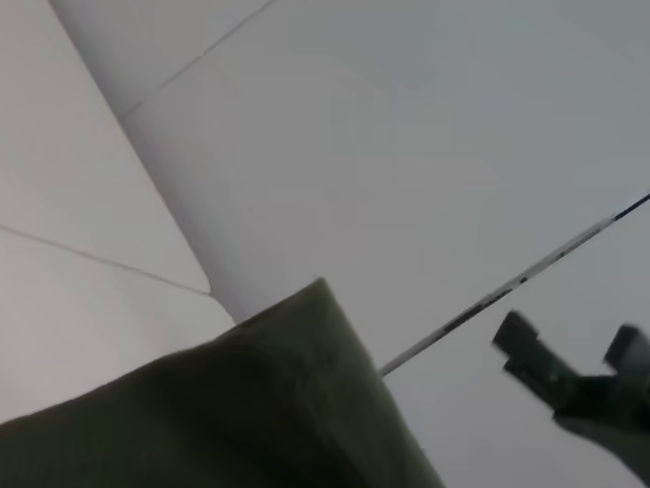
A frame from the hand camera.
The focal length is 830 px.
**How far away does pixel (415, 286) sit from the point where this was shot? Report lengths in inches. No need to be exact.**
It's roughly 31 inches from the lens.

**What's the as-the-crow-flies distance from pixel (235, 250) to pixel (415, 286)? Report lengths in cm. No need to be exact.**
19 centimeters

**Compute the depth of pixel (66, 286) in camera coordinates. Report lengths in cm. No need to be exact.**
The camera is 53 centimeters from pixel (66, 286).

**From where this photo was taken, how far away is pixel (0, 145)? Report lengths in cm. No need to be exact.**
About 59 centimeters.

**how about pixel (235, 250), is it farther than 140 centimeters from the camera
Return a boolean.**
false

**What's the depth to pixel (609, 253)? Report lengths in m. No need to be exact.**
I'd estimate 0.75 meters.

